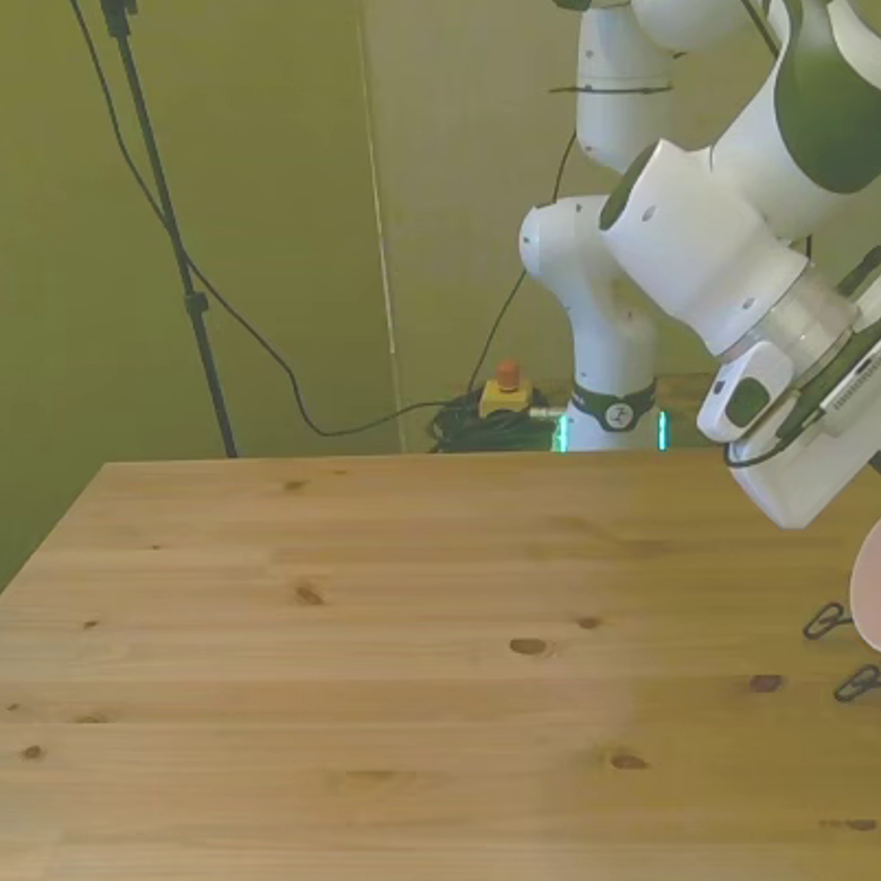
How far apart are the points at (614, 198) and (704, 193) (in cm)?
5.8
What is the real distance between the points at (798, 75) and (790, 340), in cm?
16.0
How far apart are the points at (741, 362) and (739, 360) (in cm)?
0.2
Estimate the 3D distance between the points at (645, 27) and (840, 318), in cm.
34.0
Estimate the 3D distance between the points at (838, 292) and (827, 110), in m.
0.111
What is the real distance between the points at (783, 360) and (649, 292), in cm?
10.0
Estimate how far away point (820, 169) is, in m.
0.551
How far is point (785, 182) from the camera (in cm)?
56.9
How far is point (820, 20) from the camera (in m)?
0.546
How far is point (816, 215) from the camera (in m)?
0.590
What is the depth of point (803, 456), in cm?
59.2
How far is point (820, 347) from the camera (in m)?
0.557
